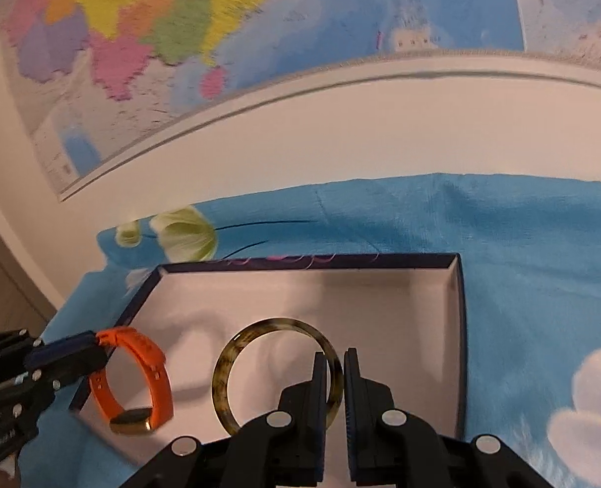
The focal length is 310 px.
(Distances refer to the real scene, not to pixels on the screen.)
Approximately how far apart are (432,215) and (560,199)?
123 millimetres

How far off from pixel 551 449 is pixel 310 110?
30.6cm

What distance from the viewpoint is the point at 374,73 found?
0.216 m

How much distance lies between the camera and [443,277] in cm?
19.6

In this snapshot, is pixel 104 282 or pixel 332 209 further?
pixel 104 282

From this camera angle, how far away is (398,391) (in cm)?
15.4

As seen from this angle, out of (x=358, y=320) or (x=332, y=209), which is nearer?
(x=358, y=320)

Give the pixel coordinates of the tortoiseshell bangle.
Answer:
(231,374)

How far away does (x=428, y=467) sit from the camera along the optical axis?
0.162 ft

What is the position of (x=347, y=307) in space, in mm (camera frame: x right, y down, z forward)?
(34, 46, 217)

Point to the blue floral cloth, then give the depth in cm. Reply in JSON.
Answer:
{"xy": [578, 250], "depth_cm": 18.0}

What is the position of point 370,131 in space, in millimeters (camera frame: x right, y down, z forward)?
(59, -101, 250)

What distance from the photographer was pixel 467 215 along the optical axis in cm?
23.6

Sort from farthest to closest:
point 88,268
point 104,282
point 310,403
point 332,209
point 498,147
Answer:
point 88,268 > point 104,282 > point 332,209 > point 498,147 > point 310,403

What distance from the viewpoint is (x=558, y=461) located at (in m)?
0.081

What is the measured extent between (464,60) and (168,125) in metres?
0.307

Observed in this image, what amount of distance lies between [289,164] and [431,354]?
22.0 centimetres

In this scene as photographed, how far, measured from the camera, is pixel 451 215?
9.55 inches

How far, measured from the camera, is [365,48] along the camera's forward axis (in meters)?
0.204
